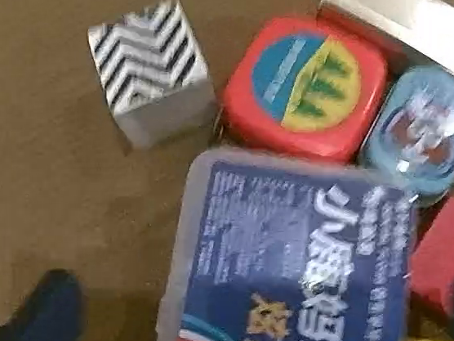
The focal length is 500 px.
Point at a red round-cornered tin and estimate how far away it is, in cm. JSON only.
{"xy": [305, 92], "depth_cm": 15.2}
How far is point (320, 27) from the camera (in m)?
0.162
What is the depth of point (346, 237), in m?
0.125
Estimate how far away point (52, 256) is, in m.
0.149
